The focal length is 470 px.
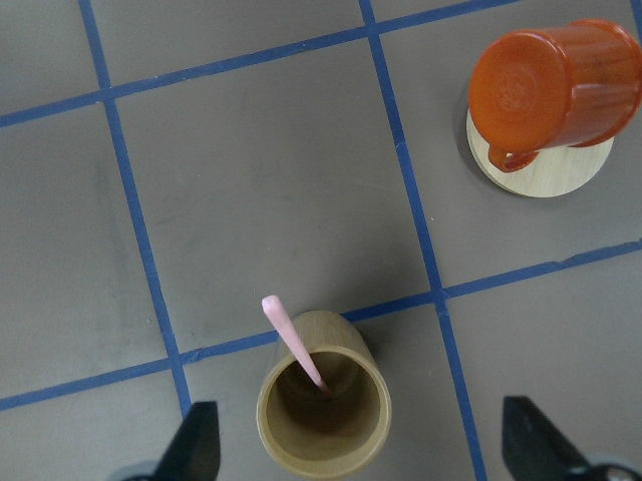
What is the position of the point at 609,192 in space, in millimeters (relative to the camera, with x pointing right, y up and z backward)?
(254, 42, -412)

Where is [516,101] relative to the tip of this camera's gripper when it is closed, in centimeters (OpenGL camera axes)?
(9.5, 13.5, -9.9)

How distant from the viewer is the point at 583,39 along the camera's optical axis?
9.88 inches

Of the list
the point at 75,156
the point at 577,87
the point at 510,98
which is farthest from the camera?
the point at 75,156

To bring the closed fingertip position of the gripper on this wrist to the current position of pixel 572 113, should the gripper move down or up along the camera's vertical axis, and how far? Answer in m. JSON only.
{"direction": "up", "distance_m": 0.124}

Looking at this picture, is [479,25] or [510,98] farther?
[479,25]

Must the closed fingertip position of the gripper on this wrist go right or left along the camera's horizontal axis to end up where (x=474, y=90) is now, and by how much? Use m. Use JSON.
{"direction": "right", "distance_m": 0.079}

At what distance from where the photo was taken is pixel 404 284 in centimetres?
41.0

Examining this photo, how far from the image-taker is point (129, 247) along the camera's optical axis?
40.6cm

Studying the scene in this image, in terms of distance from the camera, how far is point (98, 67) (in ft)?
1.322

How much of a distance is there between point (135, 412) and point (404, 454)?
0.239m

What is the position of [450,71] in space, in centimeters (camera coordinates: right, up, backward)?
(11.2, 14.8, -40.8)

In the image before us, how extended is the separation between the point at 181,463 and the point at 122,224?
1.094ft

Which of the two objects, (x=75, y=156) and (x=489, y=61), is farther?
(x=75, y=156)

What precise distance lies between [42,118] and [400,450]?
1.401 feet

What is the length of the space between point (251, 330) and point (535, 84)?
288 mm

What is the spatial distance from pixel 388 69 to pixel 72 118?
0.278 meters

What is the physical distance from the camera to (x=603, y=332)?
414 mm

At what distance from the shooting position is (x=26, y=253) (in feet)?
1.326

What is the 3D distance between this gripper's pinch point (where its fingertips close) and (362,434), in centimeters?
16.0

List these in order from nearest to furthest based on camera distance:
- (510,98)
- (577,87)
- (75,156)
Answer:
(577,87) → (510,98) → (75,156)

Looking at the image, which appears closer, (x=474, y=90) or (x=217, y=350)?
(x=474, y=90)

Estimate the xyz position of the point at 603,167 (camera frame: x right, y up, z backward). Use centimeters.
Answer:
(24.8, 6.4, -41.2)

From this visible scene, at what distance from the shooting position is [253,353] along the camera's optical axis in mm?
409

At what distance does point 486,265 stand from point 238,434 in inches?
10.40

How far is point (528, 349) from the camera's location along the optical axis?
1.356 feet

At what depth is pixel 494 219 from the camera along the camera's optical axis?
0.411 meters
